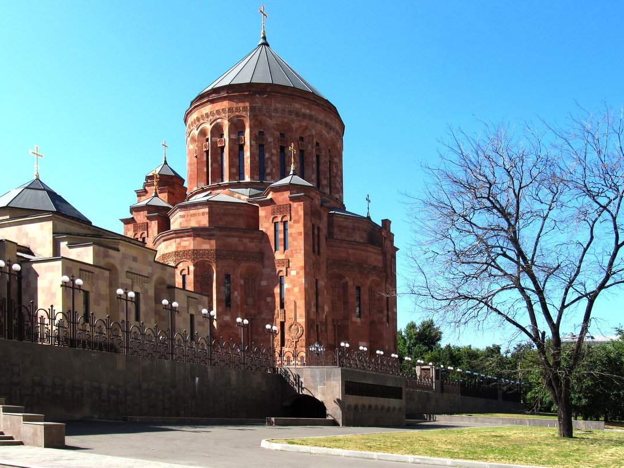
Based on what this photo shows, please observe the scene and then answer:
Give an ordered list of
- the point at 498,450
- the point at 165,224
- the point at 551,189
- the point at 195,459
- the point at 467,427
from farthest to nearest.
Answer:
the point at 165,224, the point at 467,427, the point at 551,189, the point at 498,450, the point at 195,459

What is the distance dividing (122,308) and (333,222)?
1422 centimetres

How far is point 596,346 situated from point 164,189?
29.7 m

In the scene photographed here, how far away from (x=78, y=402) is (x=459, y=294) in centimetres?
1065

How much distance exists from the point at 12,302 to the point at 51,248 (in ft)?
20.0

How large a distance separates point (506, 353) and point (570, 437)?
2755 millimetres

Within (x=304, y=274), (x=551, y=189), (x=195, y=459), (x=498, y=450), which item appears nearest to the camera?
(x=195, y=459)

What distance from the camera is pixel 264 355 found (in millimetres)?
30102

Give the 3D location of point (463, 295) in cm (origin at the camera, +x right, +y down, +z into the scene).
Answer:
(411, 169, 2022)

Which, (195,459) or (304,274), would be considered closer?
(195,459)

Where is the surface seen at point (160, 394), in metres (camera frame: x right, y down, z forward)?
(-4.70, 5.00, 23.08)

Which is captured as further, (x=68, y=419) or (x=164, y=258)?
(x=164, y=258)

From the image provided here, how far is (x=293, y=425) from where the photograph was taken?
81.3 ft

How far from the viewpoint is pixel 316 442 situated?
16282 millimetres

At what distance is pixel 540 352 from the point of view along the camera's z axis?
1957cm

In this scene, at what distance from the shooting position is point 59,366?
63.6 ft

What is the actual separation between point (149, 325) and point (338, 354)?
28.7 ft

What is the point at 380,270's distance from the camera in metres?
42.2

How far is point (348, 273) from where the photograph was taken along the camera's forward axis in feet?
134

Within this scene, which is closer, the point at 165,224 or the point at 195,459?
the point at 195,459

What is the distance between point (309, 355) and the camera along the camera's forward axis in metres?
32.5

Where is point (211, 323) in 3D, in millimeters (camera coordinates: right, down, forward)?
(-5077, 4557, 37574)

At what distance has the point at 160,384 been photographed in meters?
23.1
